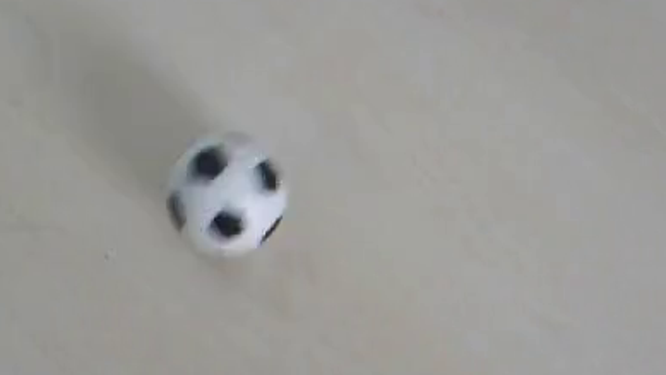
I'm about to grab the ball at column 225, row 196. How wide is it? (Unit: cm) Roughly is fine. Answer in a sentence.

Width-wise, the ball at column 225, row 196 comes in at 4 cm.

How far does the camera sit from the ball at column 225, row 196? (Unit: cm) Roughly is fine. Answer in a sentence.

Relative to the camera, the ball at column 225, row 196 sits at a depth of 26 cm.

